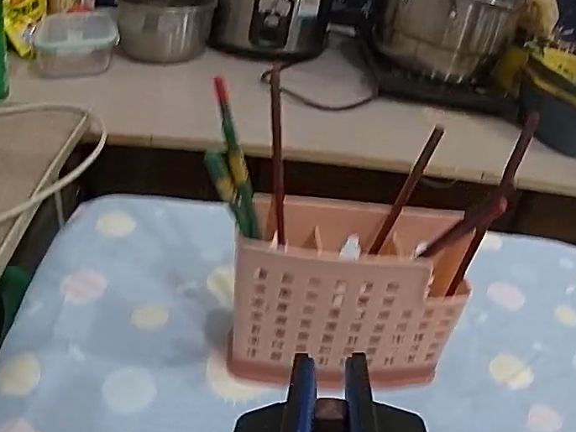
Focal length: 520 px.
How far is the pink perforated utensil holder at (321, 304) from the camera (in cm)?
39.7
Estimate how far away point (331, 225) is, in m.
0.403
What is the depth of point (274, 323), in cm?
38.3
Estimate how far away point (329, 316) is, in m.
0.379
